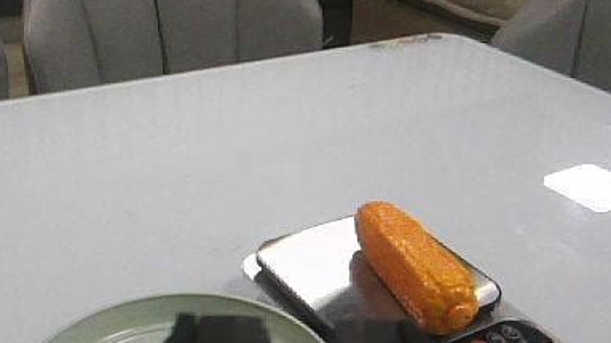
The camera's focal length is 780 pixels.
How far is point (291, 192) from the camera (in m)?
0.74
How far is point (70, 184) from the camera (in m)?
0.74
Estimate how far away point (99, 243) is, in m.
0.65
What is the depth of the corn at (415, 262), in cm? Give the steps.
Actual span ≈ 4.5 cm
Edge pixels: (389, 288), (438, 242)
Span in the image = √((438 - 389)² + (288 - 242)²) = 67 px
Depth = focal length · actual span / span in the image = 780 · 4.5 / 67 = 52.4 cm
